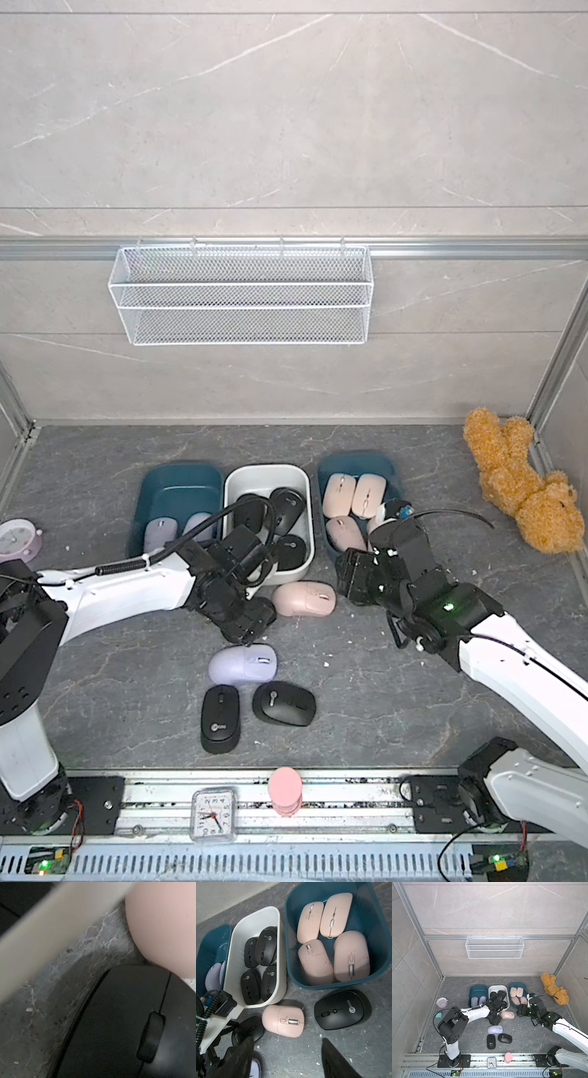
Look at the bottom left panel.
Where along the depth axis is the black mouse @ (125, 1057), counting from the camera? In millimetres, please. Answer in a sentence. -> The black mouse @ (125, 1057) sits 78 mm from the camera.
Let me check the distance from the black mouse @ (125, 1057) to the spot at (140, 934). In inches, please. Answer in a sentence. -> The distance of the black mouse @ (125, 1057) from the spot at (140, 934) is about 1.7 in.
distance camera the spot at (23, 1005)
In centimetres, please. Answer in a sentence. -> In camera coordinates, the spot at (23, 1005) has a depth of 9.9 cm.
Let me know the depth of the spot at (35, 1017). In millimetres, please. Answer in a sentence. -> Along the camera's viewing axis, the spot at (35, 1017) is 100 mm out.
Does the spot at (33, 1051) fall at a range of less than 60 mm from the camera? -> no
